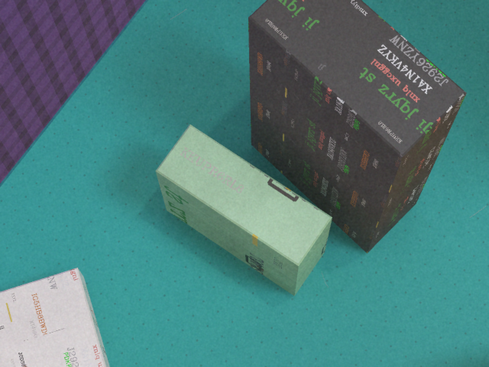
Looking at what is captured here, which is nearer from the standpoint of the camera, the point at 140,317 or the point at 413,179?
the point at 413,179

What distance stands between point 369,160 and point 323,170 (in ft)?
0.233

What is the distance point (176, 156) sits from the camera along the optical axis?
598 mm

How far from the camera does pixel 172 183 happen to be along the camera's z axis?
59.7 centimetres

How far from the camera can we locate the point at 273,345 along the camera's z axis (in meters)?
0.648

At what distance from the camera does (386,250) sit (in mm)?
661

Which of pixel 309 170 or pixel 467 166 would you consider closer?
pixel 309 170

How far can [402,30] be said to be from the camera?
695 millimetres

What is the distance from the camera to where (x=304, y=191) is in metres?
0.664

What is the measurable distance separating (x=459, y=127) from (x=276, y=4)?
0.200 m

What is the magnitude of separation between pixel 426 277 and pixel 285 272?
8.6 cm

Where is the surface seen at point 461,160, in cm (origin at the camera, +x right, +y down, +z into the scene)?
(11.7, -1.3, 67.4)

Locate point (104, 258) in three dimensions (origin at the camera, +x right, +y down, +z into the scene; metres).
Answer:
(-0.074, 0.040, 0.661)

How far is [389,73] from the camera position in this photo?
505 mm

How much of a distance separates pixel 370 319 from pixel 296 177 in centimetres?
8.3

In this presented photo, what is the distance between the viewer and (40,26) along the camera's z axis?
140.8 centimetres

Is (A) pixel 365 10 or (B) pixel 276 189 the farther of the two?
(B) pixel 276 189
